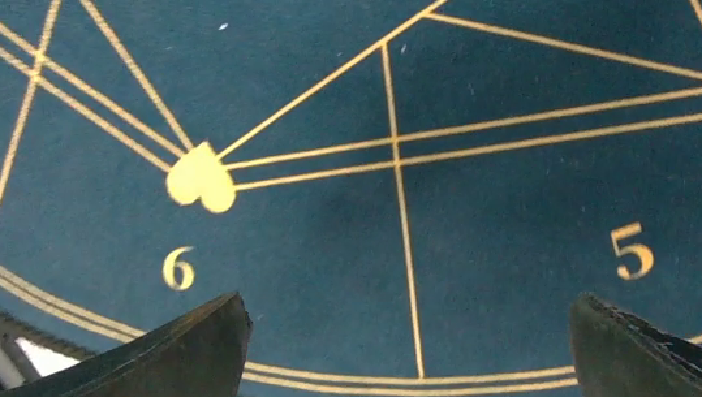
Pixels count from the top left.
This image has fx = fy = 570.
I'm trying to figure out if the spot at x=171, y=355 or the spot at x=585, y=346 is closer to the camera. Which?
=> spot at x=171, y=355
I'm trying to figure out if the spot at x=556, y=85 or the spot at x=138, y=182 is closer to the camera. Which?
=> spot at x=556, y=85
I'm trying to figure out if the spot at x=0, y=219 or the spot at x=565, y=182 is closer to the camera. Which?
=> spot at x=565, y=182
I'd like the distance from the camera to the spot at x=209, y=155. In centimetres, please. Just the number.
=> 18.7
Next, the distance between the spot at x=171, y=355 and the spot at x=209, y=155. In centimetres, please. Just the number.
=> 9.2
